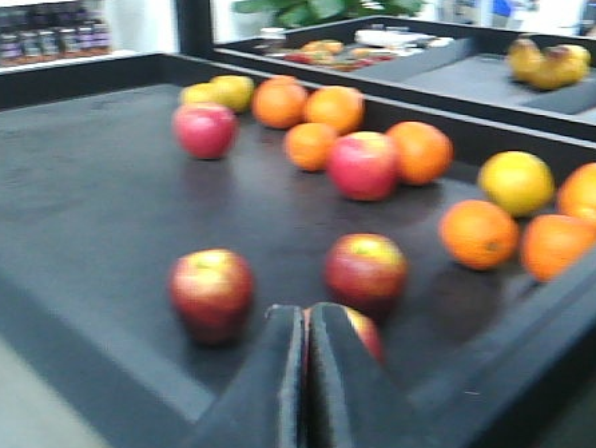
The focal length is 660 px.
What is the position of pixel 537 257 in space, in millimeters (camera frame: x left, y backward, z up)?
(-242, -671, -34)

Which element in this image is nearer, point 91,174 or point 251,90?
point 91,174

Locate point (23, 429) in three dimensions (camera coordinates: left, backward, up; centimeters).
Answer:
(37.1, -91.7, -27.7)

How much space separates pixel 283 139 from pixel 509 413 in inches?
31.25

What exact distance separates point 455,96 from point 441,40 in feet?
2.460

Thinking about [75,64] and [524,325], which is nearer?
[524,325]

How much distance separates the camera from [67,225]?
0.829 meters

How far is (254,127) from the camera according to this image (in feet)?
4.024

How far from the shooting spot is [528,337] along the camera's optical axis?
0.493m

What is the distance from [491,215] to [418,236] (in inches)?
4.84

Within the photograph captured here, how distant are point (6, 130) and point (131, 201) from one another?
431 mm

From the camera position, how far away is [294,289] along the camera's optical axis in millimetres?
690

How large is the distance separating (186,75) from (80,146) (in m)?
0.445

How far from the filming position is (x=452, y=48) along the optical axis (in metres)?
1.743

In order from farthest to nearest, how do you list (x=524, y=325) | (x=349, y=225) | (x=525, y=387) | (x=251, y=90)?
(x=251, y=90) > (x=349, y=225) > (x=524, y=325) > (x=525, y=387)

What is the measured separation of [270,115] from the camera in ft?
3.887

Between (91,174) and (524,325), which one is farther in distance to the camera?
(91,174)

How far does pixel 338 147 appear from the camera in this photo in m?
0.882

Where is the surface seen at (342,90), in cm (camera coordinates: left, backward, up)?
(-7.6, -112.1, 22.9)

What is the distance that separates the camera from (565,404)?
0.498m

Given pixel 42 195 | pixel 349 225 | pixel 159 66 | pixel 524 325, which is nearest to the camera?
pixel 524 325

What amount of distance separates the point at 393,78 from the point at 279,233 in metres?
0.853

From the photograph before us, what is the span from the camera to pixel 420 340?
60.7cm
